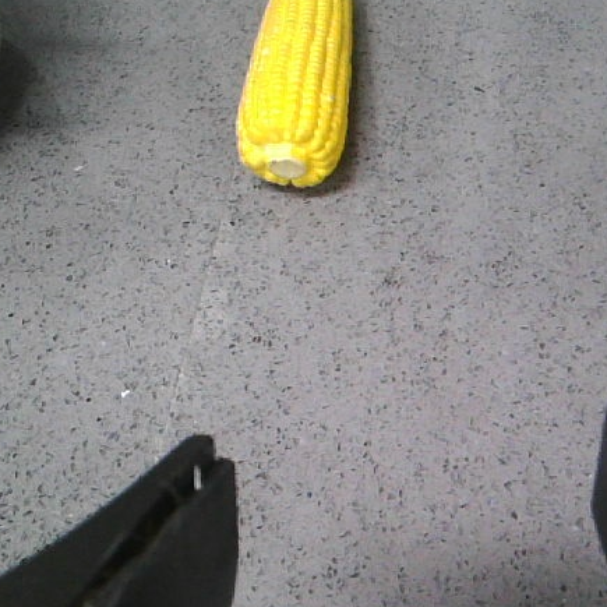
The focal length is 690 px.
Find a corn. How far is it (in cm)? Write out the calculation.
Location: (295, 99)
Endpoints: (247, 74), (349, 82)
Size in the image = √((349 - 247)² + (82 - 74)²) = 102 px
True size ≈ 4.8 cm
Depth = focal length · true size / size in the image = 690 · 4.8 / 102 = 32.5 cm
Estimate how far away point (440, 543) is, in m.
0.25
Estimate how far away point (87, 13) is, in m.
0.42
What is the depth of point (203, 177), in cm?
34.8
